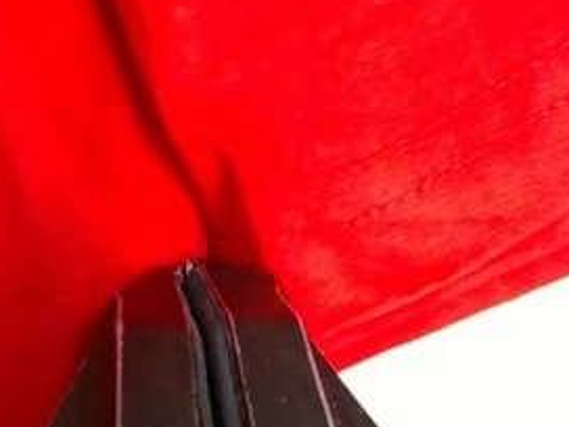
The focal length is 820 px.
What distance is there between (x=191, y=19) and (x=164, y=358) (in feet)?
0.139

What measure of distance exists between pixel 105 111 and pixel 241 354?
3.7cm

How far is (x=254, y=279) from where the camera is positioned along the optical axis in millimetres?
83

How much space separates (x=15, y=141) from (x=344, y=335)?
0.045 metres

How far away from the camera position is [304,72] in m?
0.098

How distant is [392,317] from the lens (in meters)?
0.104

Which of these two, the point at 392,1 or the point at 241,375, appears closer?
the point at 241,375

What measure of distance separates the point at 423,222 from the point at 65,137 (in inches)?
1.70

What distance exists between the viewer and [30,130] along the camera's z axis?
9.2cm

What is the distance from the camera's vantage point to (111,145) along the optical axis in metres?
0.093

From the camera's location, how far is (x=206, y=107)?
94mm

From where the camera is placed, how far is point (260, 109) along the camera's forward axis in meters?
0.096

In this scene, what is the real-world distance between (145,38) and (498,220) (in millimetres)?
47

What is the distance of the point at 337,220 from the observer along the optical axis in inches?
3.86

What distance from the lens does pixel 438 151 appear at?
0.101m

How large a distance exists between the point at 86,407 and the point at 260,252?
3.3 centimetres

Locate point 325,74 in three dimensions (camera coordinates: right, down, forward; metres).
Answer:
(0.005, -0.016, 0.099)

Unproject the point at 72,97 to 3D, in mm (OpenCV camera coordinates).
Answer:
(-25, -14, 93)

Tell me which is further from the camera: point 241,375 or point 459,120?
point 459,120

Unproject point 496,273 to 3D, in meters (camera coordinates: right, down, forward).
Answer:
(0.026, 0.007, 0.107)
